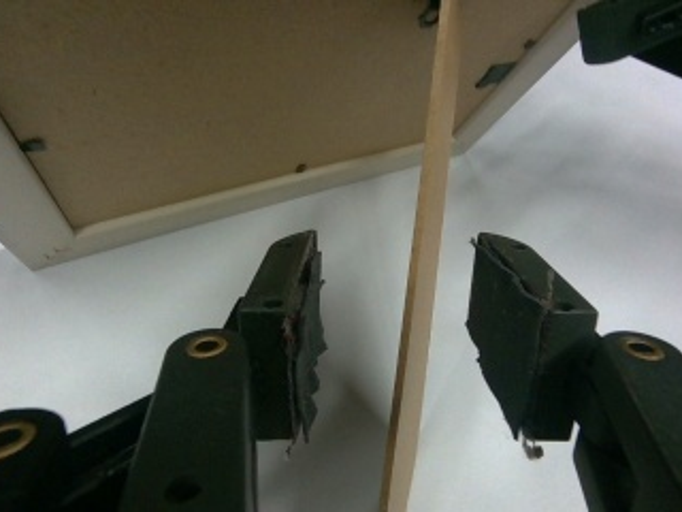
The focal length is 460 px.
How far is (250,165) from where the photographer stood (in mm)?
215

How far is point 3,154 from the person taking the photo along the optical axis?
0.463ft

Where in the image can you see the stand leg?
(423, 265)

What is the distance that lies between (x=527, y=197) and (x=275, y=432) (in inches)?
9.75

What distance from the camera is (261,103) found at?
17.6 cm

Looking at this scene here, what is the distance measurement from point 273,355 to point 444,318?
0.154 meters

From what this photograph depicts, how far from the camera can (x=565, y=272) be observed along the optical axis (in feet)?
0.815

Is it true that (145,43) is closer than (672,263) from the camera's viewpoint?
Yes

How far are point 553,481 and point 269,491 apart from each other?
11.0cm

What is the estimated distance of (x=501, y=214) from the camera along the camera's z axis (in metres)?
0.272

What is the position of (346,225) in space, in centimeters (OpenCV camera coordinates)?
(0.3, -1.7, 25.1)

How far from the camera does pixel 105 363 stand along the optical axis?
0.187m

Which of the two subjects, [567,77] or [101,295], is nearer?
[101,295]

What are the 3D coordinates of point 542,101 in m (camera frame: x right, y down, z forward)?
(0.160, -0.123, 0.361)

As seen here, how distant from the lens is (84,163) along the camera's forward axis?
0.165m

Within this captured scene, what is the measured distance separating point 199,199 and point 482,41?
5.71 inches

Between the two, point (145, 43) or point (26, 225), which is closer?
point (145, 43)

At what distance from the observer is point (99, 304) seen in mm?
203
